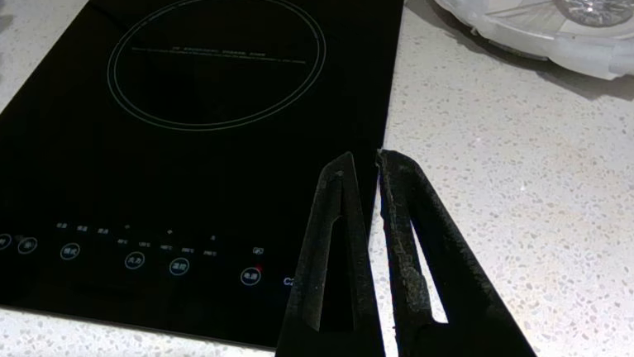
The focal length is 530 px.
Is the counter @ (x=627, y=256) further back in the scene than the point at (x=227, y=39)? No.
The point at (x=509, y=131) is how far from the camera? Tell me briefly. Roughly 39.8 centimeters.
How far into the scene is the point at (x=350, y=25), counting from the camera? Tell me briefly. Approximately 48.2 centimeters.
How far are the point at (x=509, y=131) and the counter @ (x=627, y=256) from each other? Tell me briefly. 12.1 centimeters or so.
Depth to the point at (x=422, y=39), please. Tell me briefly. I'd say 46.9 centimeters.
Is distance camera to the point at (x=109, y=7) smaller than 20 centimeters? No.
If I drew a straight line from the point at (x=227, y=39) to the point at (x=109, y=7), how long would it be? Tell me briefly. About 13.5 centimeters apart.
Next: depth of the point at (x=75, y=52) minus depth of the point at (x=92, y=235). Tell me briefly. Around 12.7 centimeters deeper.
